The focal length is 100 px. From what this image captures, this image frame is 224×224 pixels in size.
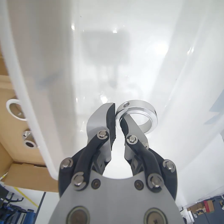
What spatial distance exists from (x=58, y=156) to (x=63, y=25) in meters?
0.177

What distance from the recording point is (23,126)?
0.226 meters

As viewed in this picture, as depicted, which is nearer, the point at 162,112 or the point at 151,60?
the point at 151,60

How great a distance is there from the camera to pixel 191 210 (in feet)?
11.510

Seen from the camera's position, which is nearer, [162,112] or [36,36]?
[36,36]

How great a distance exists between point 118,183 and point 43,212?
0.912 metres

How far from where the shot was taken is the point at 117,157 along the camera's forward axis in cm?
29.2

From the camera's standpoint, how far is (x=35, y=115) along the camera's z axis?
0.305ft

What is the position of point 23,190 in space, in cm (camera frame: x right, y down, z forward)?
(-220.0, 195.4, 236.0)

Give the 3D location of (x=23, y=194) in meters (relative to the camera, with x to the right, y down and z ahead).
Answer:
(-2.375, 2.200, 2.524)

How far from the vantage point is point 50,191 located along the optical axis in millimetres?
275

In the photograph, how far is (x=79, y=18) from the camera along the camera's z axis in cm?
12.3

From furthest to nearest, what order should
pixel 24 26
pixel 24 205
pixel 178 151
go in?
pixel 24 205 → pixel 178 151 → pixel 24 26

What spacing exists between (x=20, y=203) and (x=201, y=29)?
5.397 metres

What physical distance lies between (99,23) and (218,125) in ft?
1.109

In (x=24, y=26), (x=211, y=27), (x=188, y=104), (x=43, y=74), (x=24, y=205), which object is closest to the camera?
(x=24, y=26)

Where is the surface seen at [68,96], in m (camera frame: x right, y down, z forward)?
(-0.070, -0.025, 0.168)

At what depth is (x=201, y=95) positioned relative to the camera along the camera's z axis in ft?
0.588

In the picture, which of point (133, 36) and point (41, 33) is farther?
point (133, 36)

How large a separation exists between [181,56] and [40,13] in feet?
0.576

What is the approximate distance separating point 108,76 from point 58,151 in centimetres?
13.8

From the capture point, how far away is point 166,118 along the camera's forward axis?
0.685 ft

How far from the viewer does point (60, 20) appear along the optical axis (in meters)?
0.111
